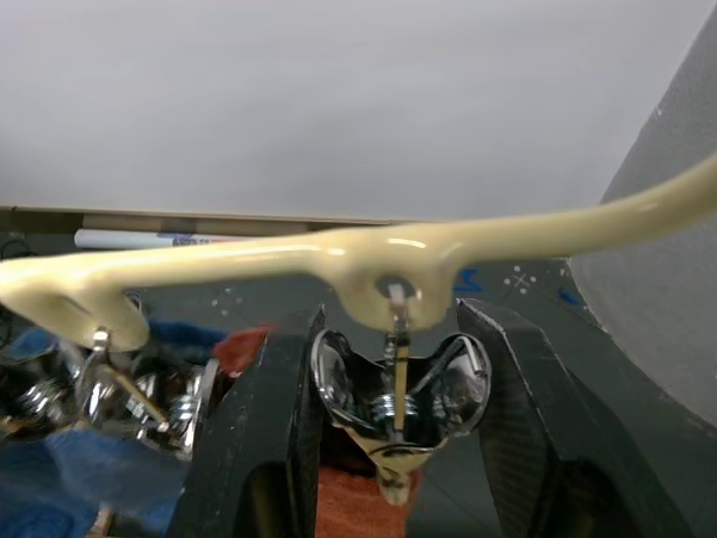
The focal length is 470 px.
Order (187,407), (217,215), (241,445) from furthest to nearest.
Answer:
(217,215) → (187,407) → (241,445)

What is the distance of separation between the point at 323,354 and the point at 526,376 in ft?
0.11

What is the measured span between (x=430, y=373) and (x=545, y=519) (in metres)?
0.03

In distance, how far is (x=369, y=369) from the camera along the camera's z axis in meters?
0.09

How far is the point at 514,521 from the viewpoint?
72 millimetres

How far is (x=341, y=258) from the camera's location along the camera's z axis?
0.07 meters

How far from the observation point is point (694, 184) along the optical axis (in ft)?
0.23

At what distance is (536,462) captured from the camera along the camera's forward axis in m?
0.07

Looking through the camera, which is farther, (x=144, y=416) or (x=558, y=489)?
(x=144, y=416)

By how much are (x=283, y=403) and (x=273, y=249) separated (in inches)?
0.95

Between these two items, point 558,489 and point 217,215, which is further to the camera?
point 217,215

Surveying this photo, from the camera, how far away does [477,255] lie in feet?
0.24

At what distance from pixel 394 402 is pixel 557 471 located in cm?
2.9

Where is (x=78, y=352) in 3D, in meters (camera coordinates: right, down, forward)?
(-0.055, 0.016, 0.090)

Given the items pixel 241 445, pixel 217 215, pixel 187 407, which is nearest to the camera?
pixel 241 445

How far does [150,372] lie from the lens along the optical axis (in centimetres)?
9.0

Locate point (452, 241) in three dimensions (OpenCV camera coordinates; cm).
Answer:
(1.4, -0.4, 7.2)

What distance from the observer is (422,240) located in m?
0.07

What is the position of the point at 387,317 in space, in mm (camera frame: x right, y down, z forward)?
(5, 9, 82)

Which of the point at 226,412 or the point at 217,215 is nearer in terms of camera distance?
the point at 226,412

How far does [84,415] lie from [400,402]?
0.199 feet

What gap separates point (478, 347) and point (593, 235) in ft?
0.09

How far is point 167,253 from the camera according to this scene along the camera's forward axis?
0.07m
